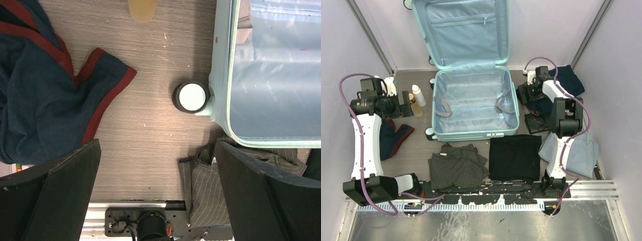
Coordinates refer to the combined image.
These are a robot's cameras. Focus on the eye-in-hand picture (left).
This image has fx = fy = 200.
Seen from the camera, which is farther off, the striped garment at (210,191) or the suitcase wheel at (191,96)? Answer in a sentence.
The striped garment is deeper.

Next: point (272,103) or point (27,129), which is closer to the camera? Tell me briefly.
point (27,129)

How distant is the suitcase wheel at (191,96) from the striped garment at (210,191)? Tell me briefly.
Approximately 18.9 cm.

